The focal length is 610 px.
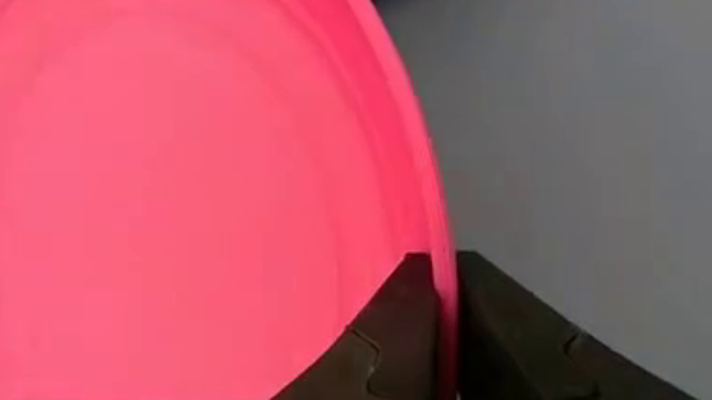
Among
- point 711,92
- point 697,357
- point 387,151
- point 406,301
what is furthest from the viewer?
point 711,92

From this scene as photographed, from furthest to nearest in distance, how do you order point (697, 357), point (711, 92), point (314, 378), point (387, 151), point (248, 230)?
1. point (711, 92)
2. point (697, 357)
3. point (248, 230)
4. point (387, 151)
5. point (314, 378)

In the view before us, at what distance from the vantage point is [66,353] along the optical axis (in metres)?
0.158

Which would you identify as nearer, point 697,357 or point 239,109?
point 239,109

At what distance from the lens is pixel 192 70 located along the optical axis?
0.462 feet

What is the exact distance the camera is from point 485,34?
0.219 meters

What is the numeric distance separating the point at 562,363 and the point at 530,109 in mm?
151

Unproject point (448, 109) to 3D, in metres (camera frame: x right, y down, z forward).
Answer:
(0.032, -0.032, 0.211)

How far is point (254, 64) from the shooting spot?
0.133 meters

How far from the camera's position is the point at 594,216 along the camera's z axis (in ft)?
0.608

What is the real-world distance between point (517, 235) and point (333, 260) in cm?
8.5

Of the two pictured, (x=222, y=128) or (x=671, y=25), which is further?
(x=671, y=25)

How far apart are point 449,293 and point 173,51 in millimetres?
92

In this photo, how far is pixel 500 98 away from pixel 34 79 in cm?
14.2

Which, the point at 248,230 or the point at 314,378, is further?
the point at 248,230

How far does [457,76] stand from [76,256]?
13.5 cm

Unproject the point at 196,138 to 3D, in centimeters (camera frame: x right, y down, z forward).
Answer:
(-3.6, -1.4, 14.1)

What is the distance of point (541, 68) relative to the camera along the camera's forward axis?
209 mm

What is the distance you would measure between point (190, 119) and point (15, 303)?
0.244 feet

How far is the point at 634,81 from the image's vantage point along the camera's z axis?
0.200m

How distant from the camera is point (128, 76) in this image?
0.491ft

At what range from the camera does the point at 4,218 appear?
0.170m

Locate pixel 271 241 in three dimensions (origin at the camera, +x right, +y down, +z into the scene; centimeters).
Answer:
(-1.8, 0.9, 13.2)
